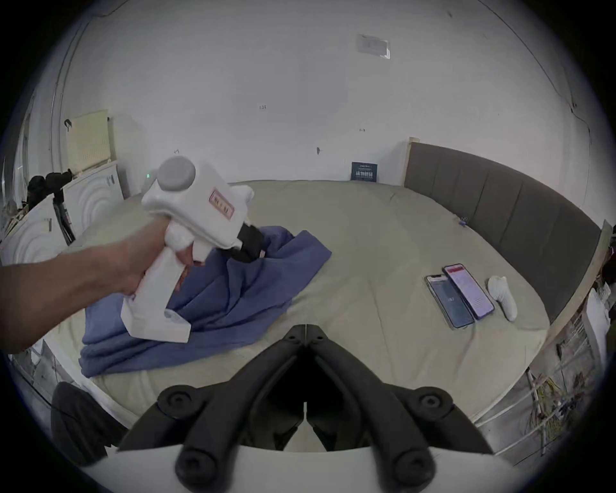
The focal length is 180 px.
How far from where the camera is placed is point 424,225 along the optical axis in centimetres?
54.5

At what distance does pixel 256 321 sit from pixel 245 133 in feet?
3.586

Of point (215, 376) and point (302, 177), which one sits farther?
point (302, 177)

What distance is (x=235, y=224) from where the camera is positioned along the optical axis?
0.561 ft

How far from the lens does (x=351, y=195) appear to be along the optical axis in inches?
31.07

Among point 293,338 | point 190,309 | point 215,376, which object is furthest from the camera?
point 190,309

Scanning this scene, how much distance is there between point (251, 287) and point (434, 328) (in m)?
0.332

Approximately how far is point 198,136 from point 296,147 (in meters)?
0.659

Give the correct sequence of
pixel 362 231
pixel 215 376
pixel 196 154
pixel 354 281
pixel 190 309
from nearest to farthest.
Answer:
pixel 215 376
pixel 190 309
pixel 354 281
pixel 362 231
pixel 196 154

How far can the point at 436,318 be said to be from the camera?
0.885 feet

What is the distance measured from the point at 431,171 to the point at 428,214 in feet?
1.100

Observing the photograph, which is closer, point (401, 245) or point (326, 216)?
point (401, 245)

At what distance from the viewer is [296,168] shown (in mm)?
1082

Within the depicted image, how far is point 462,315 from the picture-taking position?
26.3 cm

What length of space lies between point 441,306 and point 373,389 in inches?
13.73

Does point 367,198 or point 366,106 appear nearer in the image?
point 367,198

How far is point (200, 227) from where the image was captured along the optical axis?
0.134 metres

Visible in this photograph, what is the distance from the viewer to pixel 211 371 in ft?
0.634

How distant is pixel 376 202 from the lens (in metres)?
0.726

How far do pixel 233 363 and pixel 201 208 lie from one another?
0.211 metres

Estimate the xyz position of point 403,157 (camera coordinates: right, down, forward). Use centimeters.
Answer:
(65.1, -61.0, 103.9)

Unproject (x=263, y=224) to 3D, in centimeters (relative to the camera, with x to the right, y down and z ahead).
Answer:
(-13.4, -6.8, 53.9)

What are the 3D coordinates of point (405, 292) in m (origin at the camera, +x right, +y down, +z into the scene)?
(0.196, 0.091, 0.326)
